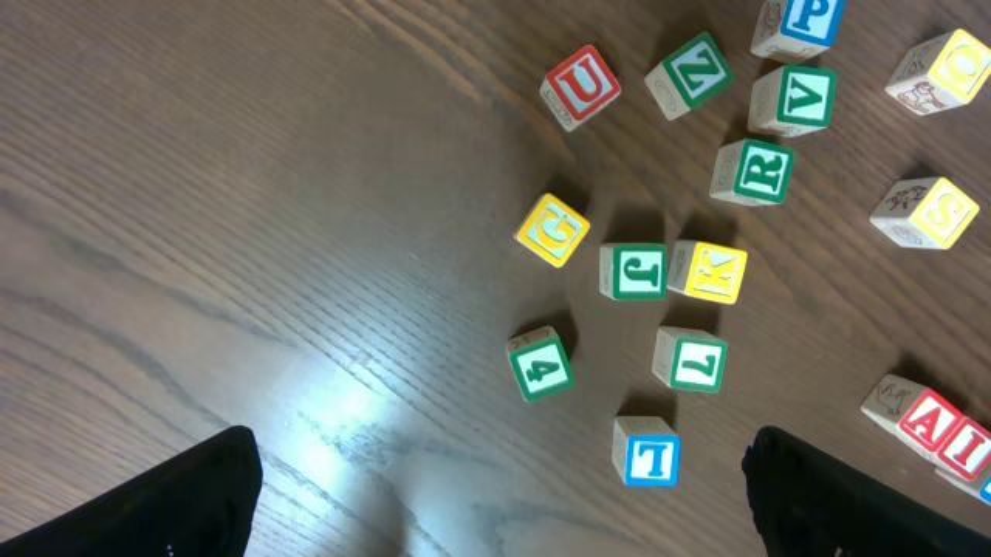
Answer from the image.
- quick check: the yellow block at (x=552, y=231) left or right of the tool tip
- right
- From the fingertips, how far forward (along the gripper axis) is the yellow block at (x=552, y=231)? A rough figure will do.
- 0.18 m
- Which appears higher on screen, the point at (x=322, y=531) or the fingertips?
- the fingertips
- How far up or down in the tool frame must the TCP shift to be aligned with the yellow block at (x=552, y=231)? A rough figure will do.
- down: 0.02 m
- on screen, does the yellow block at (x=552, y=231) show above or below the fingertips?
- above
